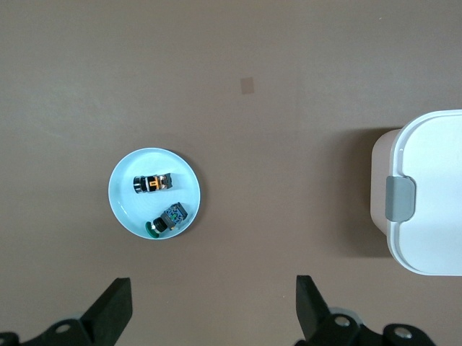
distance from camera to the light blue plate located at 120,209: 56.7 cm
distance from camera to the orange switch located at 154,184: 52.8 cm
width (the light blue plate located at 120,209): 18.5 cm
